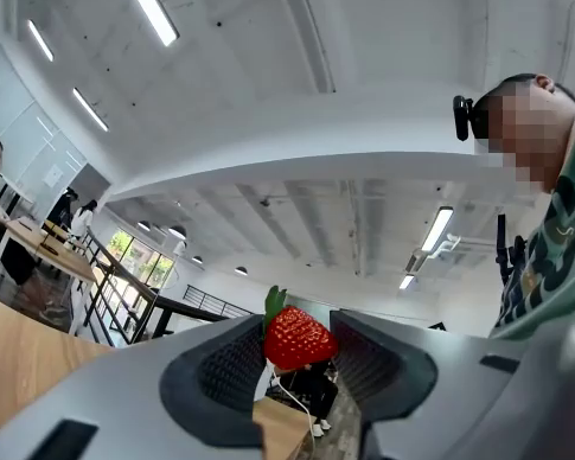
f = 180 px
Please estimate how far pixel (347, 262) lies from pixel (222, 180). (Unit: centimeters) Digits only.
529.9
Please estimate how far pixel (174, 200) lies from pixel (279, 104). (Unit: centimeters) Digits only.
532.1
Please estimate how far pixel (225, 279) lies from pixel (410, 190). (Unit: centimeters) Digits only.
787.5
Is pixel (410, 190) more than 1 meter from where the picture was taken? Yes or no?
yes
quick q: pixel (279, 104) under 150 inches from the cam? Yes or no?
yes
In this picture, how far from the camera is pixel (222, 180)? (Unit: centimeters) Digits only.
164.4
